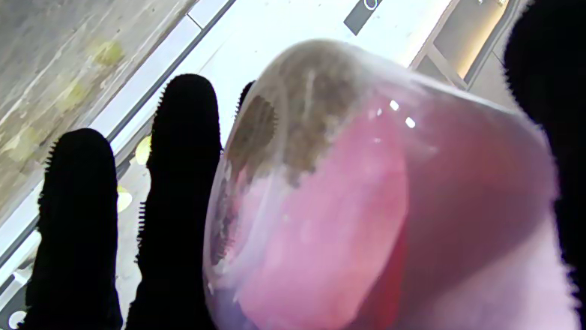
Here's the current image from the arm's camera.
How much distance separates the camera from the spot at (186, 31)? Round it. 57 centimeters.
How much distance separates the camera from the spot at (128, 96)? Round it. 52 centimeters.
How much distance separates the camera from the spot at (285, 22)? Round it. 66 centimeters.
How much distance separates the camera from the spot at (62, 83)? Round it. 28 centimeters.
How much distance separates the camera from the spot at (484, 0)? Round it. 90 centimeters.
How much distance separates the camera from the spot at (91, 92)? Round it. 37 centimeters.
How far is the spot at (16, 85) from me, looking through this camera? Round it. 22 centimeters.
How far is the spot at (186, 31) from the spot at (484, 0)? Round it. 69 centimeters.
